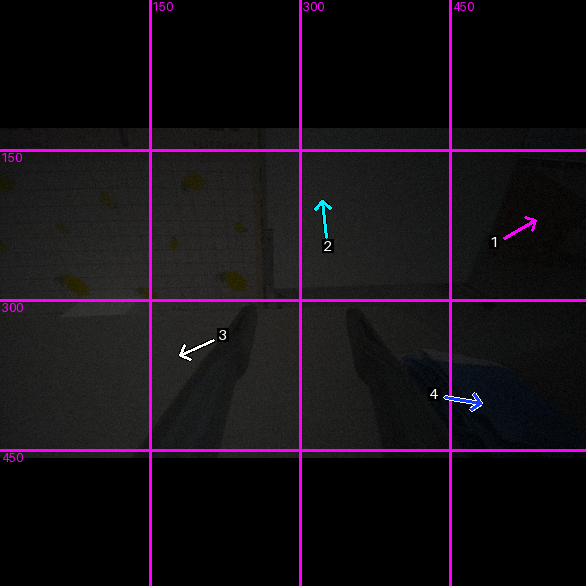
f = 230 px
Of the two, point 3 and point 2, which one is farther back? point 2
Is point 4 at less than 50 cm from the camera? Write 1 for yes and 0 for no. 1
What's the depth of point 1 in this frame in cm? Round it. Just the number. 156
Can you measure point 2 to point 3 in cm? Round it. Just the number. 83
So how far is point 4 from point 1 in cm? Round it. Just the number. 220
